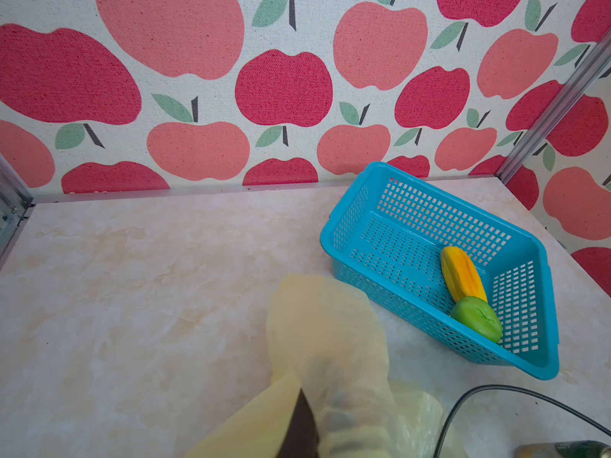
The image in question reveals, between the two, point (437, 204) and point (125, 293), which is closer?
point (125, 293)

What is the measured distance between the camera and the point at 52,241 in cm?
45.5

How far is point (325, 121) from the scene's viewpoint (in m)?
0.547

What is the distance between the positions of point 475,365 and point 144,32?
0.701 metres

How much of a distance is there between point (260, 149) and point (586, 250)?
837mm

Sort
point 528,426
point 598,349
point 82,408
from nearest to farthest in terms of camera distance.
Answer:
point 82,408 < point 528,426 < point 598,349

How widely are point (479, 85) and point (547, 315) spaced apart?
1.560ft

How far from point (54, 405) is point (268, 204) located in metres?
0.404

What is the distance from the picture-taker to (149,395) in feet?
1.121

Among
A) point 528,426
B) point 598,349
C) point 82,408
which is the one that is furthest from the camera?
point 598,349

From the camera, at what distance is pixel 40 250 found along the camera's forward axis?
0.443 metres

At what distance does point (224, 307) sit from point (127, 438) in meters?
0.169

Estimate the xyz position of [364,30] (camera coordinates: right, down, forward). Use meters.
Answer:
(0.105, -0.327, 0.438)

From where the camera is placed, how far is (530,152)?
700 millimetres

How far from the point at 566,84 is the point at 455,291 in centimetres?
59.8

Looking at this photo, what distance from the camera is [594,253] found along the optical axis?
0.588 meters

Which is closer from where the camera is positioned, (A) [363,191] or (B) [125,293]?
(B) [125,293]

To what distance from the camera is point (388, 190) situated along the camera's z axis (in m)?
0.546

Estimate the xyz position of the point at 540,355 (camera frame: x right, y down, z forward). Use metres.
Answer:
(0.319, 0.160, 0.329)

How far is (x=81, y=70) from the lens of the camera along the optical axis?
1.324ft

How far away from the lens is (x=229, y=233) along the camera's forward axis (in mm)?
507

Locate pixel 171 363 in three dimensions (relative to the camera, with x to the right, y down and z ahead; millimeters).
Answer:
(-181, 171, 366)
